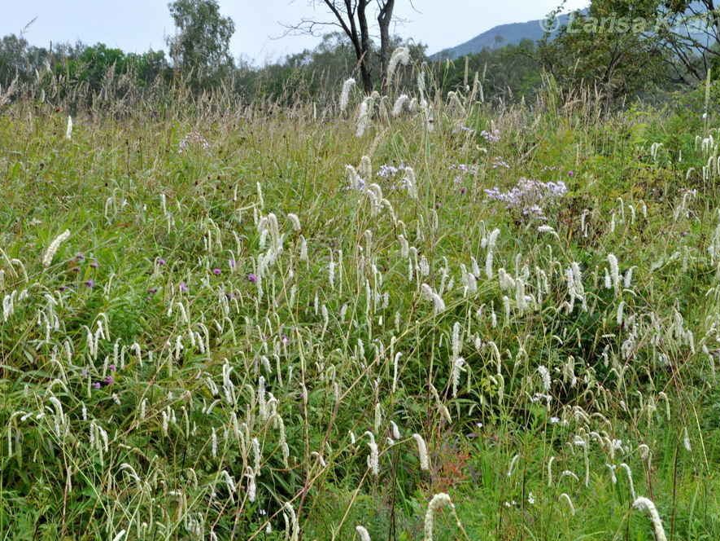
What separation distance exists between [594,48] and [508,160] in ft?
36.6

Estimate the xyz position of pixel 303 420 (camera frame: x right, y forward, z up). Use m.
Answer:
(-0.20, 2.33, -0.54)

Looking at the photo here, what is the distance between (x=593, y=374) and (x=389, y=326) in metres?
0.91

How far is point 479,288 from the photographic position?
334cm

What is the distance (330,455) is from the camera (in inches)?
74.5

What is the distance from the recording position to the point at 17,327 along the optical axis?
246 cm

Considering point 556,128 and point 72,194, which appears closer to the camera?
point 72,194

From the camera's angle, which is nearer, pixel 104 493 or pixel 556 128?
pixel 104 493

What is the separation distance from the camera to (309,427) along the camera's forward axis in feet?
7.88

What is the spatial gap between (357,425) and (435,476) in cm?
55

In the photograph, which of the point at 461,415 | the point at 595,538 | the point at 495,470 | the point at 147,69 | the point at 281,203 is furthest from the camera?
the point at 147,69

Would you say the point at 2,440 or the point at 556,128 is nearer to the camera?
the point at 2,440

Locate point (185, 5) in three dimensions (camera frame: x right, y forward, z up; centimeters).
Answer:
(-1120, 4189, 1697)

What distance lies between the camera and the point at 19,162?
4.09 metres

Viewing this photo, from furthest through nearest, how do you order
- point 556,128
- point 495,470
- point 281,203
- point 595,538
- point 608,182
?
point 556,128 → point 608,182 → point 281,203 → point 495,470 → point 595,538

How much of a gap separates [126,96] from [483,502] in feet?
19.1

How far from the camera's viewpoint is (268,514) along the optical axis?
7.48 ft

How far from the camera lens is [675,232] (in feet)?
13.1

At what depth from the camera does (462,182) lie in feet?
16.7

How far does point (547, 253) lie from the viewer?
3.80 meters

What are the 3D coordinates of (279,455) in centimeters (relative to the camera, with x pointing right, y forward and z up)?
(-29, 232, -66)

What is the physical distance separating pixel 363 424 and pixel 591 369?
0.92 meters

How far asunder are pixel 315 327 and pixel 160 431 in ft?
3.12
